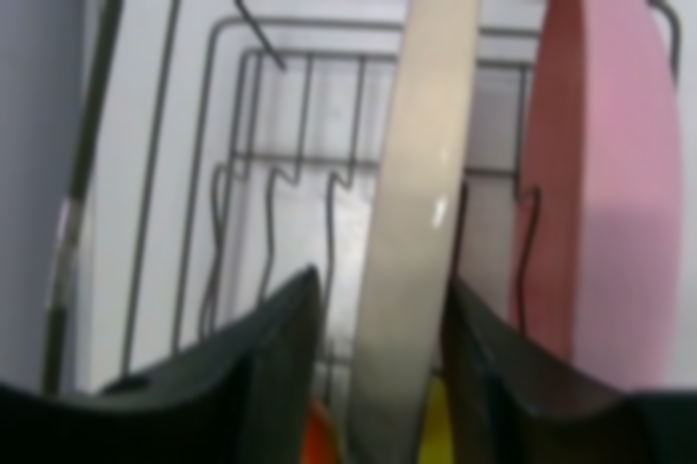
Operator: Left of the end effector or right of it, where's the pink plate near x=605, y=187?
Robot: right
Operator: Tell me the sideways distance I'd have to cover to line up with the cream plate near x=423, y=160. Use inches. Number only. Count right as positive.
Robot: 0.4
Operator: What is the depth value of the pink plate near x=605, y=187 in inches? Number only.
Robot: 4.2
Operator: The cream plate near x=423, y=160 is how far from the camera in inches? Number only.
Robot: 4.2
